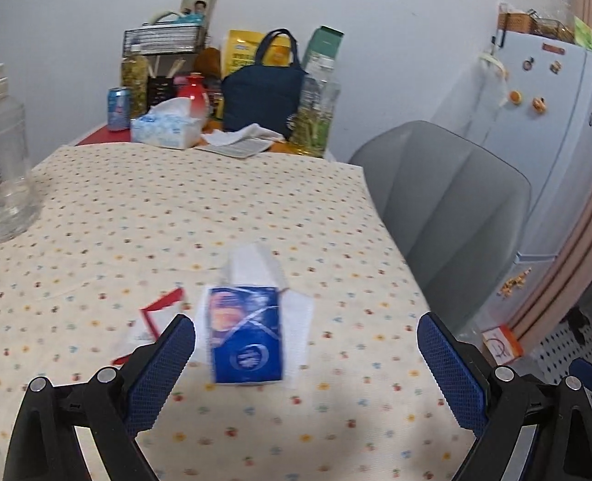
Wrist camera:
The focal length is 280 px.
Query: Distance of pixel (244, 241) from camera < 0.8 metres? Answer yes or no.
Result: Yes.
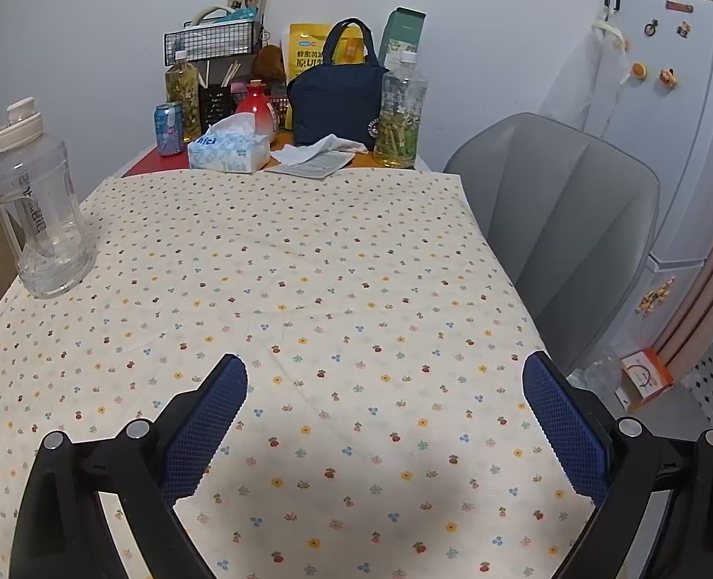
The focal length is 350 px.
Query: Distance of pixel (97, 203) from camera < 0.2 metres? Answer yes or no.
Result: No.
